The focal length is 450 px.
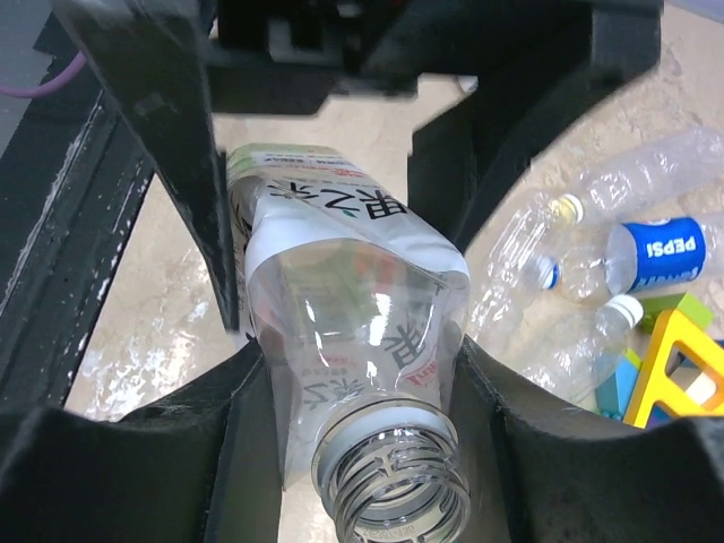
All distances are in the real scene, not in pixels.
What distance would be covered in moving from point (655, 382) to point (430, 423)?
35.7 cm

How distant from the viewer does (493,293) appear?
1.360 feet

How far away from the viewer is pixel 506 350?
380 millimetres

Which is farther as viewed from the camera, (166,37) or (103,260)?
(103,260)

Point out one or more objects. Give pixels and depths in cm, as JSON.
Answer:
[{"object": "Pepsi bottle", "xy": [656, 251], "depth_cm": 40.2}, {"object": "white bottle cap", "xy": [625, 306], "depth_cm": 39.1}]

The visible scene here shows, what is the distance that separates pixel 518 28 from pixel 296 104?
0.078 meters

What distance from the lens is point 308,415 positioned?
10.4cm

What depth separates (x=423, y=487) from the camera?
0.088 m

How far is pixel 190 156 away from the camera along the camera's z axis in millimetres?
110

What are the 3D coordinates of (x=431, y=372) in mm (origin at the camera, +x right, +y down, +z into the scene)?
(15, 23, 108)

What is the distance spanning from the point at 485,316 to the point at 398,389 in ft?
1.052

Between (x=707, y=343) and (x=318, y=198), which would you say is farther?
(x=707, y=343)

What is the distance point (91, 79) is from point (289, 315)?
15.91 inches

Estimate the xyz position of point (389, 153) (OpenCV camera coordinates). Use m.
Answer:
(0.018, -0.122, 0.432)

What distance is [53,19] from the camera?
1.289 ft

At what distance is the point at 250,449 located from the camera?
8.5 cm

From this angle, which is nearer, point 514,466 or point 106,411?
point 514,466

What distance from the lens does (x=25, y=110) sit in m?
0.367
